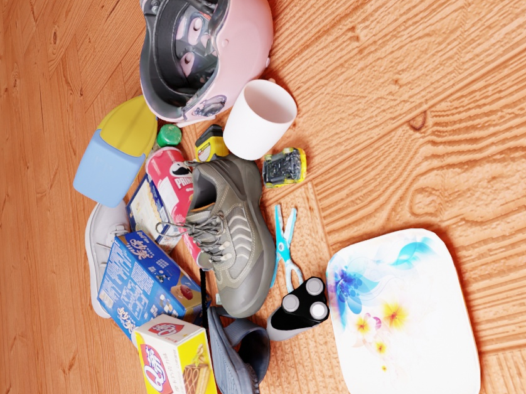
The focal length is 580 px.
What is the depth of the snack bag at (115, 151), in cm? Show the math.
Edges: (143, 97), (86, 196)
Real size across the view ≈ 21.7 cm
Apparent size = √((143 - 86)² + (196 - 97)²) = 114 px
Distance = focal length · real size / apparent size = 580 · 21.7 / 114 = 110.4 cm
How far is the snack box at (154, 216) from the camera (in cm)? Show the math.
Edges: (136, 188), (171, 251)
Real size across the view ≈ 13.7 cm
Apparent size = √((171 - 136)² + (251 - 188)²) = 72 px
Distance = focal length · real size / apparent size = 580 · 13.7 / 72 = 110.4 cm
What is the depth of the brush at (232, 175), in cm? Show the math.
Edges: (193, 179), (261, 179)
Real size across the view ≈ 11.1 cm
Apparent size = 261 - 193 = 68 px
Distance = focal length · real size / apparent size = 580 · 11.1 / 68 = 94.7 cm
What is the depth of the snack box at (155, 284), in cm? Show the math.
Edges: (131, 231), (130, 340)
Real size across the view ≈ 19.3 cm
Apparent size = √((131 - 130)² + (340 - 231)²) = 109 px
Distance = focal length · real size / apparent size = 580 · 19.3 / 109 = 102.7 cm
